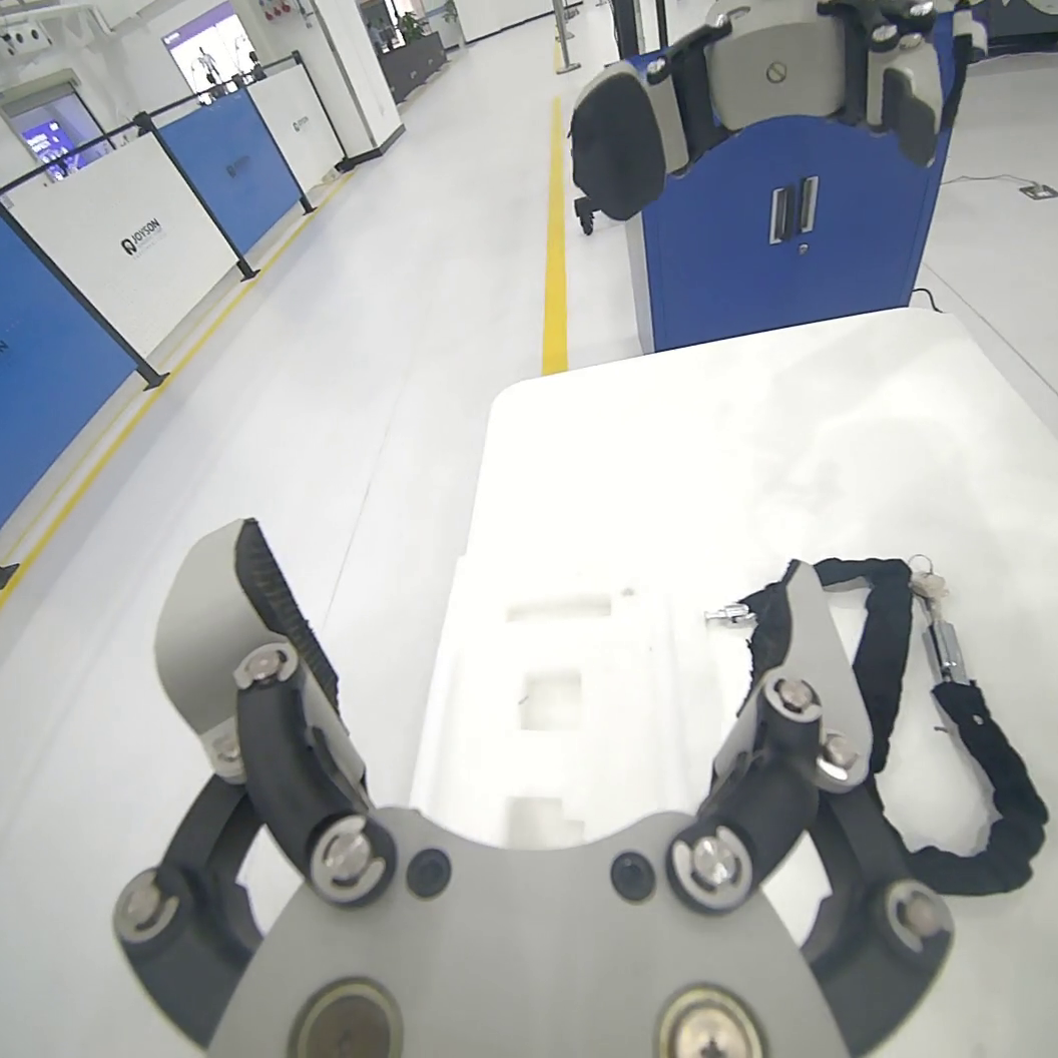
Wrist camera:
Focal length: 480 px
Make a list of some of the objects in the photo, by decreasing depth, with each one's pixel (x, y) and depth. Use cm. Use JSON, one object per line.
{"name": "white barrier panel", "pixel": [287, 101], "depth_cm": 423.6}
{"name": "blue barrier panel", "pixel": [224, 146], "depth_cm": 351.6}
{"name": "white barrier panel", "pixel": [125, 227], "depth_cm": 272.8}
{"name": "blue metal cabinet", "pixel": [796, 220], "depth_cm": 98.0}

